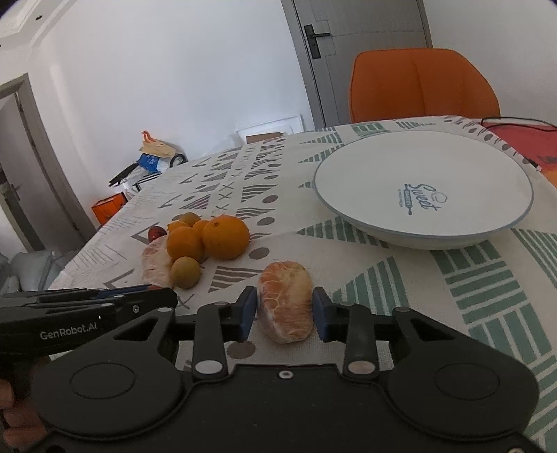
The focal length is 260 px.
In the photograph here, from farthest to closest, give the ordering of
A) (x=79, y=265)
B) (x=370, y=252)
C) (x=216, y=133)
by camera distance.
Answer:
(x=216, y=133) → (x=79, y=265) → (x=370, y=252)

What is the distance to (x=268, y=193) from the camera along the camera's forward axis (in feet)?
1.029

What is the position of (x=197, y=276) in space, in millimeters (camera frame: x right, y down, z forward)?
(-76, 40, 213)

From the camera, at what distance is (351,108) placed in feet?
2.021

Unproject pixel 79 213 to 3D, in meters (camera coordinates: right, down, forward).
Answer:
(-2.170, -0.187, 2.093)

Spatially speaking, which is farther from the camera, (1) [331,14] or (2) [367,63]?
(1) [331,14]

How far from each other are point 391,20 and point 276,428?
6.028ft

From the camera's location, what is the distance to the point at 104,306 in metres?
0.103

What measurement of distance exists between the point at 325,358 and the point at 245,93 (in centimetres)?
174.9

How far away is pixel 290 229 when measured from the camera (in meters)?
0.243

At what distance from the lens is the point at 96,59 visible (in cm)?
135.3

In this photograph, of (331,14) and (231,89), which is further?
(231,89)

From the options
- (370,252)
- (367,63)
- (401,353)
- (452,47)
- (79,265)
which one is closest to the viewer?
(401,353)

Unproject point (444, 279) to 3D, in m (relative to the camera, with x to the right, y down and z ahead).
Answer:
(0.108, 0.033, 0.152)

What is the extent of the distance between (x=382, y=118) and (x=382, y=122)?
0.205 meters

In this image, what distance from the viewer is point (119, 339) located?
6.5 centimetres

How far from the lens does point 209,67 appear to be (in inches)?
56.89

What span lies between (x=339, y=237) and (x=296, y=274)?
3.22 inches

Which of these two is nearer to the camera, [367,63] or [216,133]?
[367,63]

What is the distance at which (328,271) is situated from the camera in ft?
0.618

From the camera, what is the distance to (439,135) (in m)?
0.256

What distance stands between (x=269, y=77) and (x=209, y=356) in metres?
1.742

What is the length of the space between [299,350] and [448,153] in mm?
258
